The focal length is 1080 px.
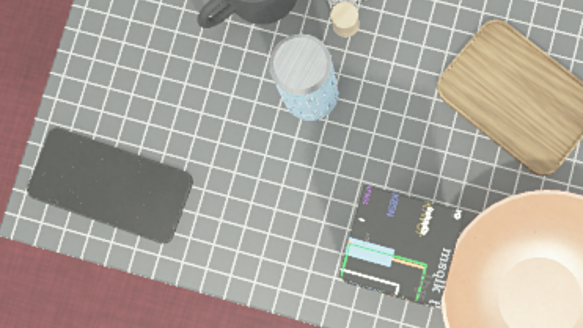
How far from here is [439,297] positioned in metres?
0.794

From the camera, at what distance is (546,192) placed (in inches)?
36.94

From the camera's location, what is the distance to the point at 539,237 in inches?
38.92

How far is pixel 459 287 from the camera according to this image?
968 mm

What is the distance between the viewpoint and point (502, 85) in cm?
101.8

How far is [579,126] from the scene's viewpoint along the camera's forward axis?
3.302ft

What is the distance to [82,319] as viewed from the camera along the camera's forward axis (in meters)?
1.704
